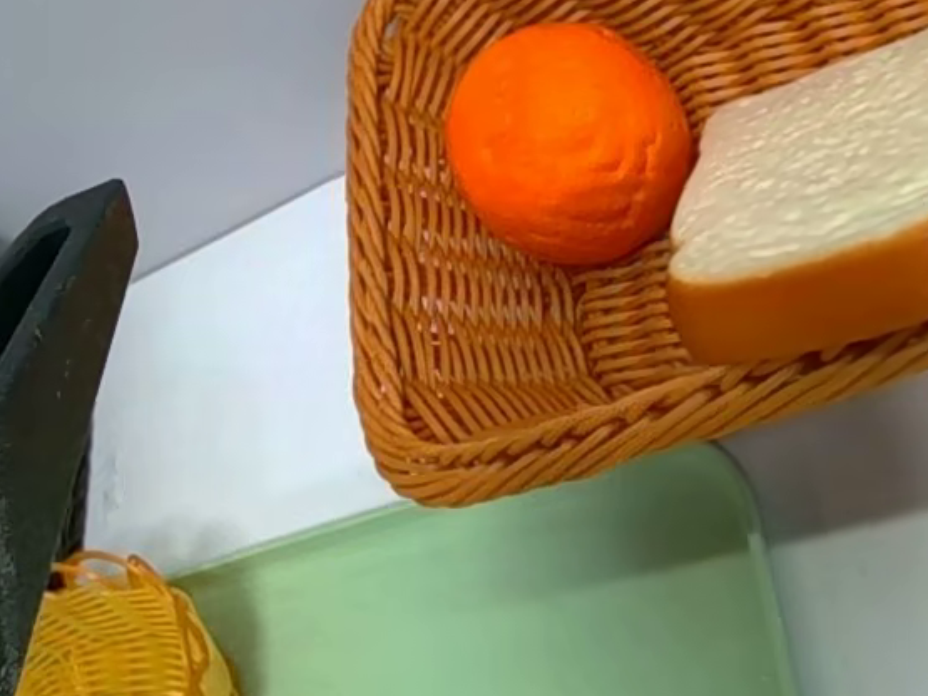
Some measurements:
After turning this image 90 degrees to the left, is the crust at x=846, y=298 in the top or bottom half? -> top
If the crust and the orange at x=571, y=143 were packed in a box in reverse order from how the photo shows them, which side would the crust be on, right or left? -> left
